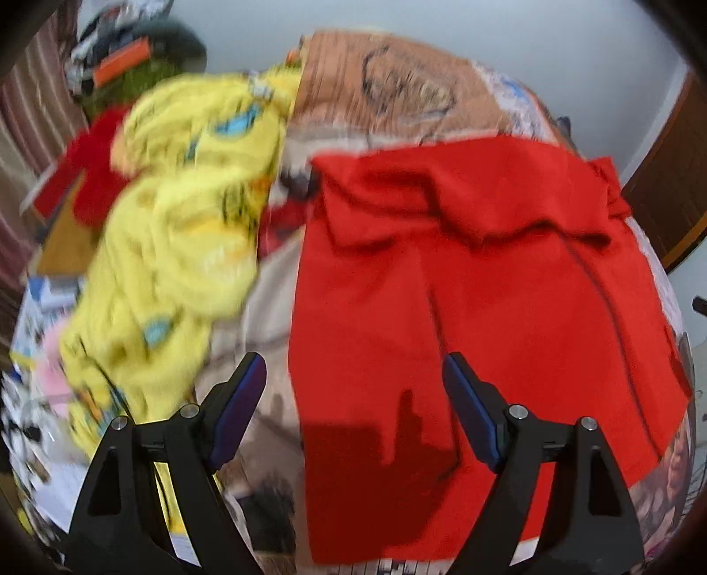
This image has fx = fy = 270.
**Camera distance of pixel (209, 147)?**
Its depth is about 23.7 centimetres.

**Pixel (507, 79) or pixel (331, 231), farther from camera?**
Pixel (507, 79) lies farther out.

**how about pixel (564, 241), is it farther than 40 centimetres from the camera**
No.

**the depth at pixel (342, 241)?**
That's 25.8 centimetres.

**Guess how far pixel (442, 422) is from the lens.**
Roughly 15.1 centimetres from the viewpoint.

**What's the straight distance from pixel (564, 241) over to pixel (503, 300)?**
Estimated: 11.6 centimetres.

